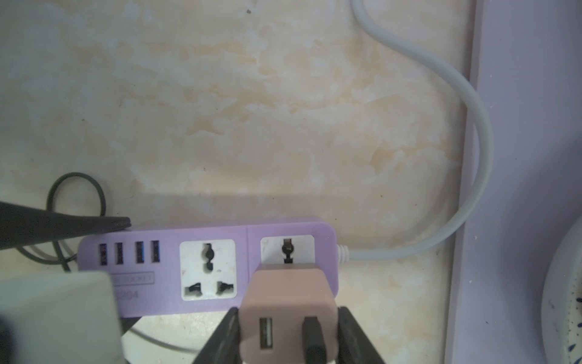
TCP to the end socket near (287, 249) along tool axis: 2.9 cm
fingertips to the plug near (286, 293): 1.5 cm
